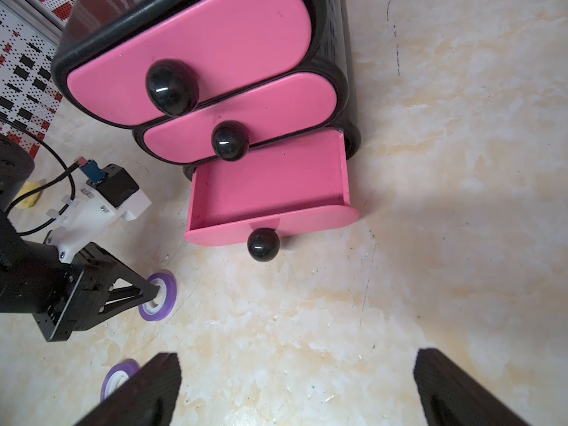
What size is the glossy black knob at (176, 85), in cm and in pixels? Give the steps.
Actual span ≈ 3.0 cm
Edge pixels: (148, 95), (196, 79)
Span in the image = √((196 − 148)² + (95 − 79)²) = 51 px
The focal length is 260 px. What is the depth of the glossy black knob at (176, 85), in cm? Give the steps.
Distance from the camera = focal length × actual span ÷ span in the image = 260 × 3.0 ÷ 51 = 15.3 cm
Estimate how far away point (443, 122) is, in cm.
25.1
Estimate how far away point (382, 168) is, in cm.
26.1
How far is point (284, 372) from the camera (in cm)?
24.0
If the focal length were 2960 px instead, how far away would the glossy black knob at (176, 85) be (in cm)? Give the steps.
Distance from the camera = focal length × actual span ÷ span in the image = 2960 × 3.0 ÷ 51 = 174.1 cm
